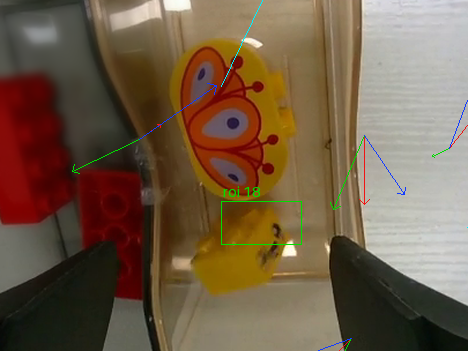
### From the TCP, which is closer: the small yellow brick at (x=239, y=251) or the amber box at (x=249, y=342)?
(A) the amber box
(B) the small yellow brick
B

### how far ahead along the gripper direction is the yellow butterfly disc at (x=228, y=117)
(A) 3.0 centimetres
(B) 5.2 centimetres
B

